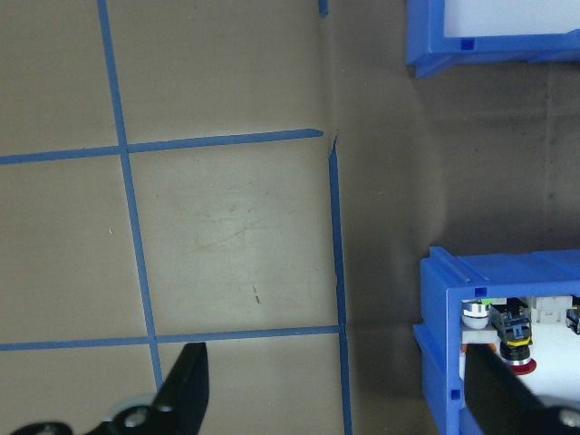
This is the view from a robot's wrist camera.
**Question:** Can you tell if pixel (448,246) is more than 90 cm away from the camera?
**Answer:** no

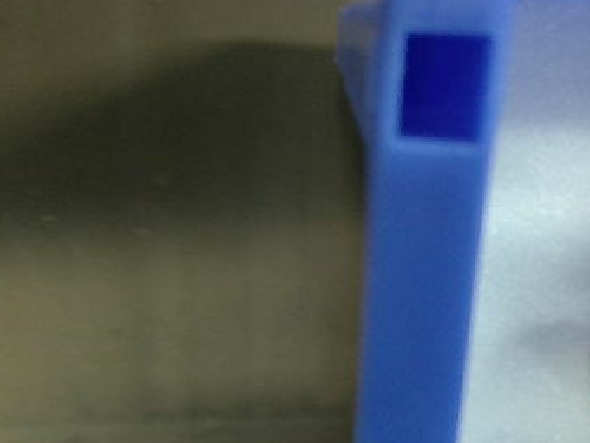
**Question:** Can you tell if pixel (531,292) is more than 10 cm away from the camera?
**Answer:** yes

